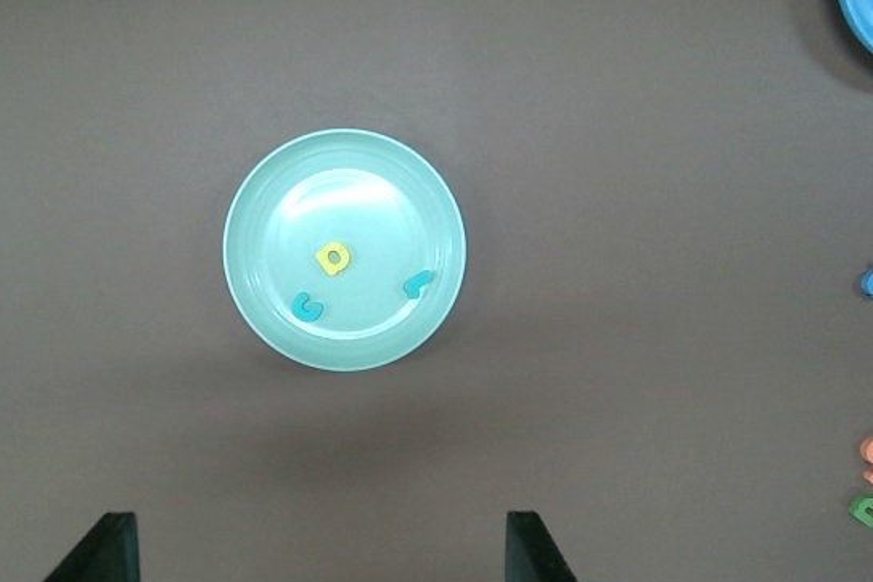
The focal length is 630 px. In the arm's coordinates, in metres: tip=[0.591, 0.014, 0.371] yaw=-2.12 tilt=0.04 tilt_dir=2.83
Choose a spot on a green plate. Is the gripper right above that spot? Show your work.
Green plate: at (346, 235)
Spot straight below the gripper: (347, 307)
Offset right in the picture ≈ 0.000 m
Offset up in the picture ≈ 0.061 m
Picture right, in the arm's axes = (cos(yaw), sin(yaw)) = (cos(-2.12), sin(-2.12)) = (-0.522, -0.853)
Picture up, in the arm's axes = (-sin(yaw), cos(yaw)) = (0.853, -0.522)
Move = offset right × picture right + offset up × picture up = 0.000 × (-0.522, -0.853) + 0.061 × (0.853, -0.522) = (0.052, -0.032) m
Goal = tip + move = (0.591, 0.014) + (0.052, -0.032) = (0.643, -0.018) m
Length of the move = √(0.052² + (-0.032)²) = 0.061 m
Lined up (within 0.02 m)? 0.061 ≥ 0.02, so no
